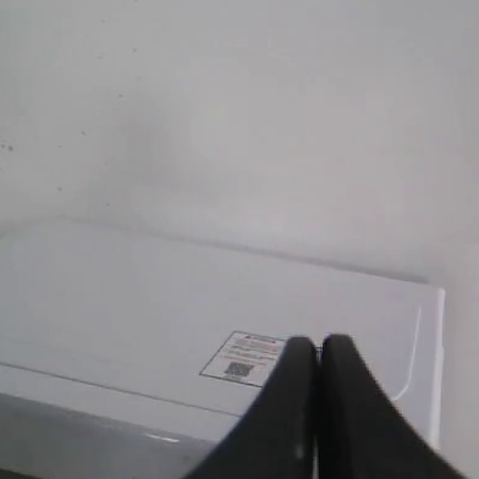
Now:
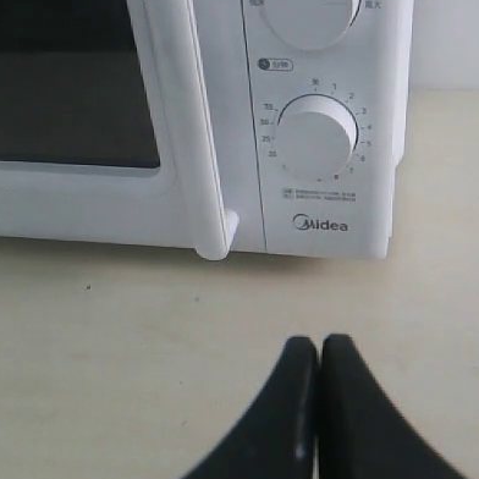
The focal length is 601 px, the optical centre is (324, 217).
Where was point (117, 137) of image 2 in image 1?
out of view
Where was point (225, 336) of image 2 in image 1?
out of view
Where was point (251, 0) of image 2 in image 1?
out of view
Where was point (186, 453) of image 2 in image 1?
out of view
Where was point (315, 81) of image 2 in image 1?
out of view
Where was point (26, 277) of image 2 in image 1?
out of view
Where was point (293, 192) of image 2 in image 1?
out of view
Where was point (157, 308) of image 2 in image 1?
out of view
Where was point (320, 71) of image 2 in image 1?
out of view
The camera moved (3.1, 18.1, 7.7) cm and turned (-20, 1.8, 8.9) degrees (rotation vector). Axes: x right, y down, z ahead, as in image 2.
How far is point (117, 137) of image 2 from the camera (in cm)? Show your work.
Same point in image 1: out of view, so can't triangulate
Depth by eye ≈ 37.5 cm
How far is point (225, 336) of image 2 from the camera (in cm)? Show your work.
Same point in image 1: out of view, so can't triangulate
Depth by eye ≈ 36.5 cm
